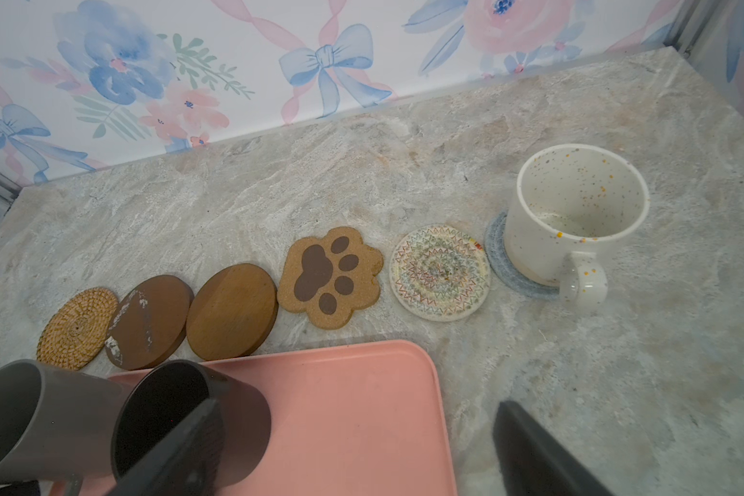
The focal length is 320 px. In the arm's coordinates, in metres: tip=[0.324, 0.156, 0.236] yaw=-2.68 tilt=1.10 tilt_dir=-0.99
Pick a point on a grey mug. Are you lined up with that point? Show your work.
Grey mug: pixel (32, 429)
Spot straight below the gripper: (415, 457)
Offset right in the picture ≈ -0.261 m
Offset up in the picture ≈ 0.016 m
Picture right, in the arm's axes = (cos(yaw), sin(yaw)) = (cos(-2.68), sin(-2.68)) = (-0.895, -0.445)
Picture up, in the arm's axes = (-sin(yaw), cos(yaw)) = (0.445, -0.895)
Move = offset right × picture right + offset up × picture up = -0.261 × (-0.895, -0.445) + 0.016 × (0.445, -0.895) = (0.241, 0.102) m
Target = tip + move = (0.324, 0.156) + (0.241, 0.102) = (0.565, 0.258) m
Distance to move = √(0.241² + 0.102²) = 0.262 m
Lined up (within 0.02 m)? 0.262 ≥ 0.02, so no
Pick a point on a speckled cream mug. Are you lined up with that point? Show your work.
Speckled cream mug: pixel (580, 198)
Spot straight below the gripper: (415, 457)
Offset right in the picture ≈ 0.181 m
Offset up in the picture ≈ 0.186 m
Picture right, in the arm's axes = (cos(yaw), sin(yaw)) = (cos(-2.68), sin(-2.68)) = (-0.895, -0.445)
Picture up, in the arm's axes = (-sin(yaw), cos(yaw)) = (0.445, -0.895)
Move = offset right × picture right + offset up × picture up = 0.181 × (-0.895, -0.445) + 0.186 × (0.445, -0.895) = (-0.079, -0.247) m
Target = tip + move = (0.324, 0.156) + (-0.079, -0.247) = (0.245, -0.091) m
Distance to move = √((-0.079)² + (-0.247)²) = 0.259 m
Lined up (within 0.02 m)? 0.259 ≥ 0.02, so no
